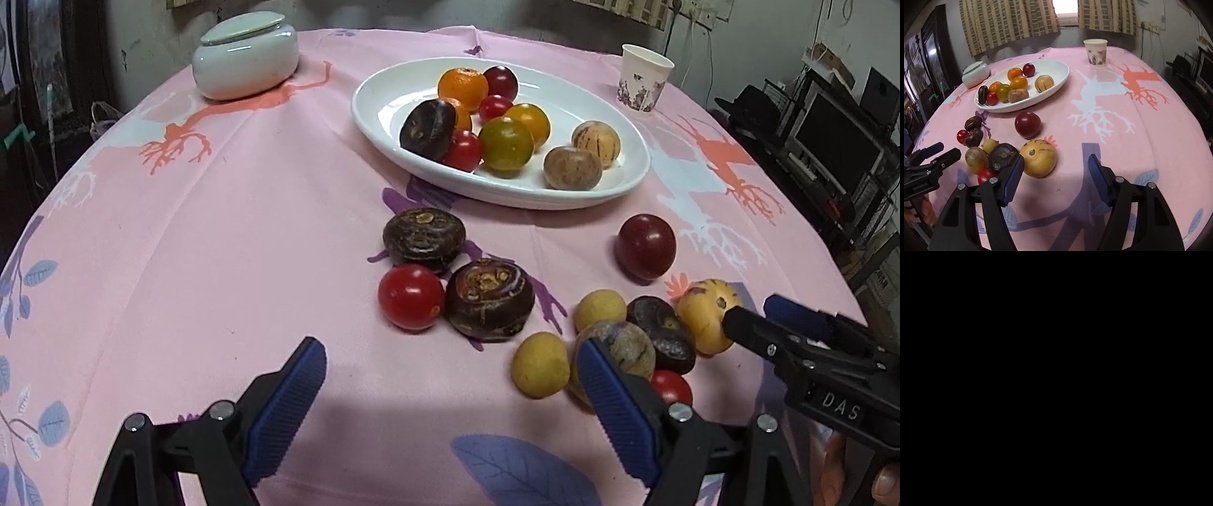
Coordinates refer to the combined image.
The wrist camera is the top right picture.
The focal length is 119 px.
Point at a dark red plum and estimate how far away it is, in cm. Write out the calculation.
Position in the image: (1027, 124)
Endpoints: (1018, 134), (1037, 115)
Size in pixels = sqrt((1037 - 1018)**2 + (134 - 115)**2) = 27 px
True size ~ 3.9 cm
Distance = focal length * true size / size in pixels = 119 * 3.9 / 27 = 17.2 cm
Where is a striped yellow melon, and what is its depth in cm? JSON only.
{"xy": [1038, 157], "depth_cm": 12.1}
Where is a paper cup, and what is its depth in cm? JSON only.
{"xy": [1095, 49], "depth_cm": 27.2}
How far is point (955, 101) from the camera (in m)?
0.34
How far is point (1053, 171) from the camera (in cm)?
13.9
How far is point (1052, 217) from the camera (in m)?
0.10
